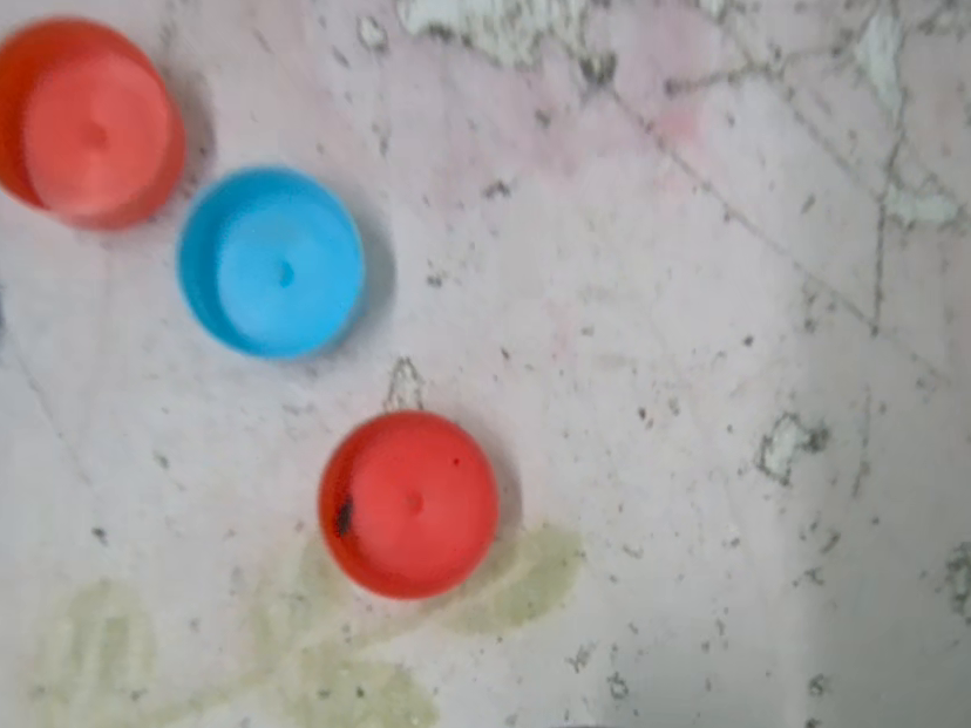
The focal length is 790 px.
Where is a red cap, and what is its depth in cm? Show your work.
Location: (409, 497)
Endpoints: (319, 505), (497, 505)
Size in the image = 497 − 319 = 178 px
Real size ≈ 2.7 cm
Distance = focal length × real size ÷ size in the image = 790 × 2.7 ÷ 178 = 12.0 cm
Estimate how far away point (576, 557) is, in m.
0.128
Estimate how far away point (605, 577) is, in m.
0.129
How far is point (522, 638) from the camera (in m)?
0.127
